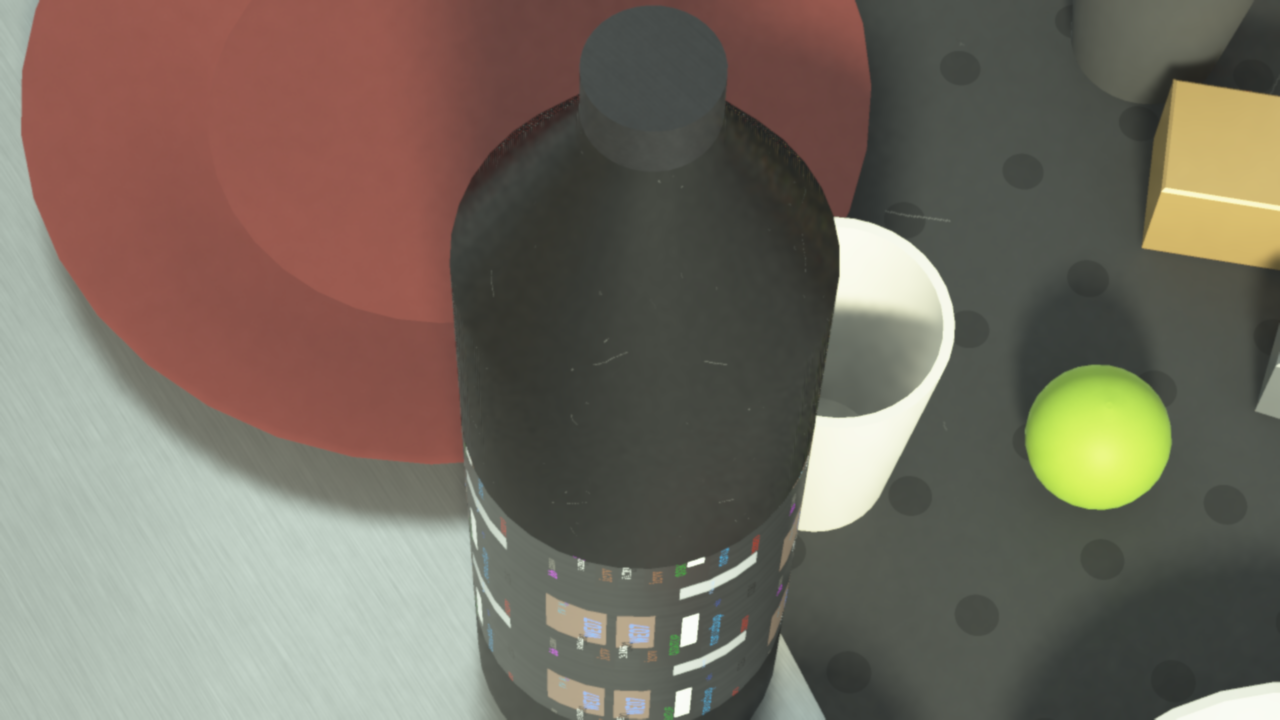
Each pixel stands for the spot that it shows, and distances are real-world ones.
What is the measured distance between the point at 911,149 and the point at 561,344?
33.4cm

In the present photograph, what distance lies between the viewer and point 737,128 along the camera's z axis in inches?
25.35

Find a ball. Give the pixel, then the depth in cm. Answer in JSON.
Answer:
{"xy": [1098, 437], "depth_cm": 87.7}

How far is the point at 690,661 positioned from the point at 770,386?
0.148m

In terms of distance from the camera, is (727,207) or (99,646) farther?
(99,646)

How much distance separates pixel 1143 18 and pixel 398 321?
245mm

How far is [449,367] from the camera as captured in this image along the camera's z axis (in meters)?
0.918

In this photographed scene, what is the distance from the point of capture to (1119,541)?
35.71 inches

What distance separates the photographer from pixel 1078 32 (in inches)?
38.08

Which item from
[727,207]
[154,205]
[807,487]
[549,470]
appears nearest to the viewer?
[727,207]

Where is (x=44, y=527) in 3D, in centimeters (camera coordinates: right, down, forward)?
(-17.7, 5.0, 90.2)

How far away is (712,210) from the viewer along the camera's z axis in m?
0.635

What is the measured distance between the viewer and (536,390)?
0.664m

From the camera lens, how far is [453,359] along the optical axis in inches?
36.23

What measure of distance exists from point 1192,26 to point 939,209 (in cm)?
9.7

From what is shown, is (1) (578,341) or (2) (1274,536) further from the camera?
(2) (1274,536)

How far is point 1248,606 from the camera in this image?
0.899 m

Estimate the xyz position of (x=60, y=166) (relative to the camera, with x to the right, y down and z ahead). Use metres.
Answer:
(-0.178, -0.060, 0.935)
